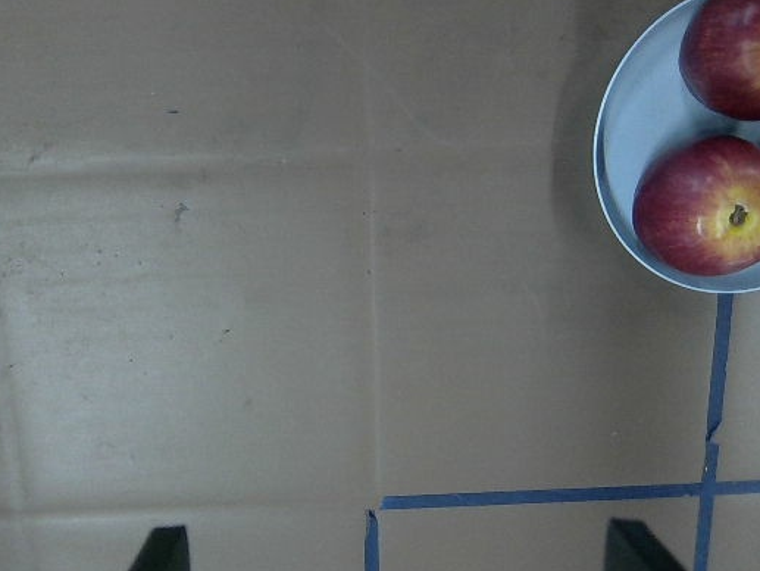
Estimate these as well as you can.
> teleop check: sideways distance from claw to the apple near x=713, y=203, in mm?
185 mm to the right
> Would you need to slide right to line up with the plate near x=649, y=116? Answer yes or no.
Yes
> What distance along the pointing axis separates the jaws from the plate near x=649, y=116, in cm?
27.5 cm
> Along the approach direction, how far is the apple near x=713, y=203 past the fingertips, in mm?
216 mm
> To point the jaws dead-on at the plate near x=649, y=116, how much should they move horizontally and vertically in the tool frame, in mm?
173 mm to the right; 139 mm up
